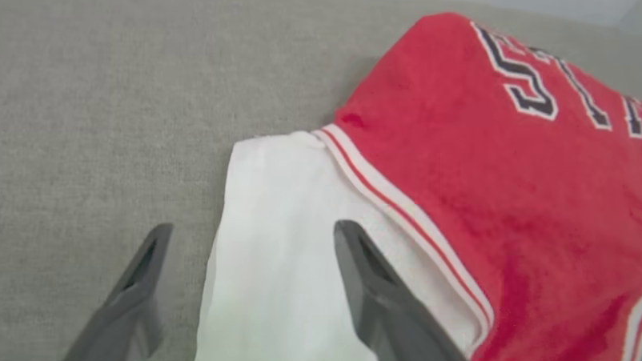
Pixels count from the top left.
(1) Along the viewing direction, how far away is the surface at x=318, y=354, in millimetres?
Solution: 164 millimetres
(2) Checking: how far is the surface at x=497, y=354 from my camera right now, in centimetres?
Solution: 17.3 centimetres
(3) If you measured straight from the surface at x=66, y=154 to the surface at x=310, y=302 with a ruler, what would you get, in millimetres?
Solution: 148 millimetres
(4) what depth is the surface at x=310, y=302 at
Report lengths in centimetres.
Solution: 17.0 centimetres
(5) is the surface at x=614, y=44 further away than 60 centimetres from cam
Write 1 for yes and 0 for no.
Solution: 0
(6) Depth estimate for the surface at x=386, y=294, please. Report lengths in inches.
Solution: 3.2 inches
